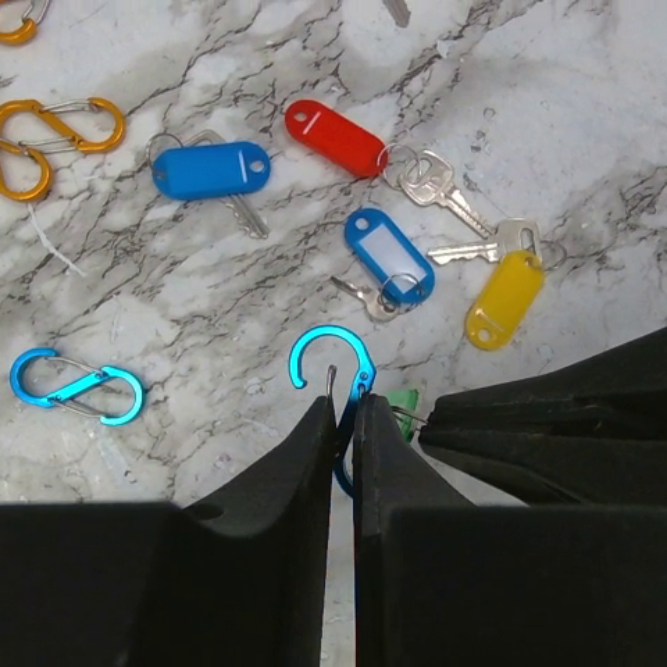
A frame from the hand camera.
[request] Suppose the robot is aiming for the blue figure-eight clip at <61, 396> but is positioned above the yellow tag at <503, 302> by mistake. To fix this, should it move left or right?
[reply] Left.
[request] If the red tag at <316, 125> and the blue figure-eight clip traded places, would the blue figure-eight clip then be on the right or left of the red tag at <316, 125> in the photo?
[reply] Right.
[request] Which of the blue figure-eight clip or the red tag at <316, 125> leaves more empty space between itself and the top of the image?
[reply] The blue figure-eight clip.
[request] If you rotated this photo by 180 degrees, would the yellow tag at <503, 302> be the higher of the two, compared with the red tag at <316, 125>?
[reply] Yes.
[request] To start with the leftmost of the two items in the image, which should the arm pick up, the red tag at <316, 125> or the yellow tag at <503, 302>?
[reply] The red tag.
